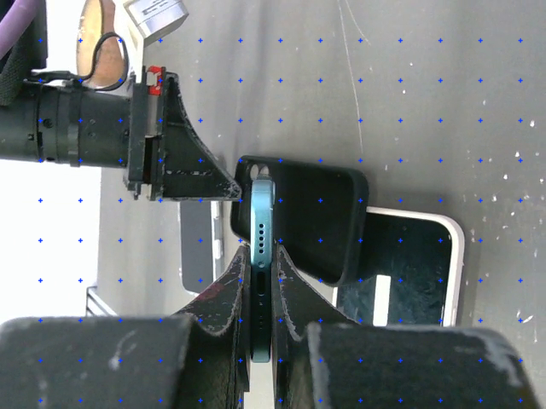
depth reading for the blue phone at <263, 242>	12 centimetres
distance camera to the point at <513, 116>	16 centimetres
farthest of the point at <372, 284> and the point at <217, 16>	the point at <217, 16>
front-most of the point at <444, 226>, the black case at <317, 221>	the point at <444, 226>
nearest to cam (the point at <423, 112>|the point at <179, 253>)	the point at <423, 112>
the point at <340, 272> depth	22 centimetres
